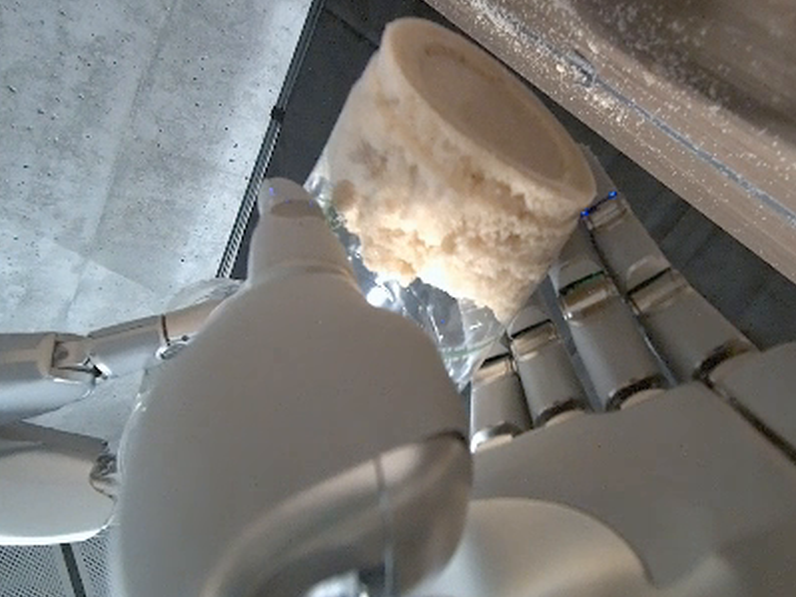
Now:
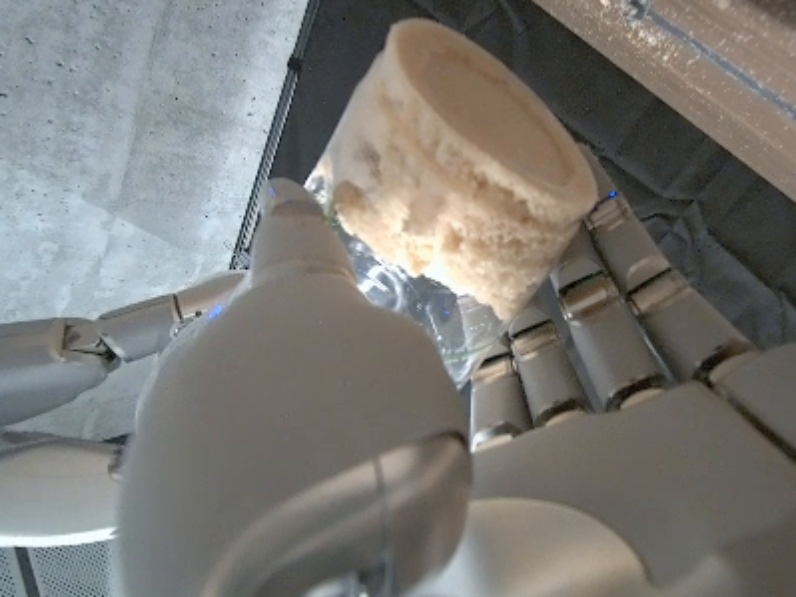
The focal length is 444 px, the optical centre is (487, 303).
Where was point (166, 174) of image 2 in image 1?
[143, 218]
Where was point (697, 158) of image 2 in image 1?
[661, 206]
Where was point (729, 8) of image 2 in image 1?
[656, 83]
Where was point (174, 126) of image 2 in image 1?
[154, 172]
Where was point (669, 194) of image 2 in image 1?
hidden
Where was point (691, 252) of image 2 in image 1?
hidden
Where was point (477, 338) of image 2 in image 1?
moved
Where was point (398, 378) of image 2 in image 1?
on the gripper
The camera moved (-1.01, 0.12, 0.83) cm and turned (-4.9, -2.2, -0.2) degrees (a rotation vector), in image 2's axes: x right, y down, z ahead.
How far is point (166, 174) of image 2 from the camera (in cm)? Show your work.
In image 1: (143, 218)
Lens distortion: small, but non-square pixels can throw off triangulation
Depth ≈ 74.9 cm
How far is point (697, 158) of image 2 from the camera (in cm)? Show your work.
In image 1: (661, 206)
Lens distortion: small, but non-square pixels can throw off triangulation
Depth ≈ 48.5 cm
